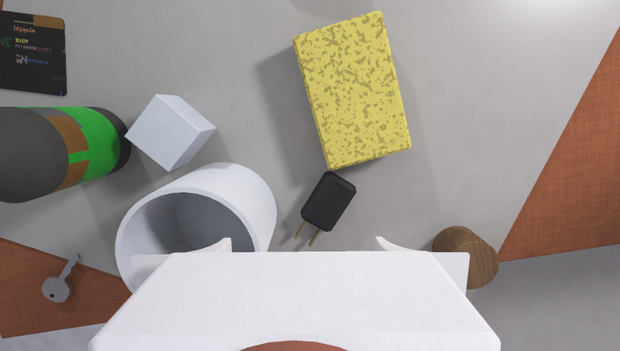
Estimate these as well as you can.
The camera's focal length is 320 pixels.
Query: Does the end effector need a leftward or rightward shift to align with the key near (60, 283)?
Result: Left, that's it.
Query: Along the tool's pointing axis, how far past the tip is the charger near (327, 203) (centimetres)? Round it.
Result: 7 centimetres more.
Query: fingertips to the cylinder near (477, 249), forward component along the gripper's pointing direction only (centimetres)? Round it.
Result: Still 5 centimetres.
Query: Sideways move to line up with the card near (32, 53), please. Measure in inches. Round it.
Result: 8 inches to the left, roughly.
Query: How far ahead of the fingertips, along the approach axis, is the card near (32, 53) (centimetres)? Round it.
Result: 9 centimetres more.
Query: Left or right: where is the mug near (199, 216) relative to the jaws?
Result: My answer: left.
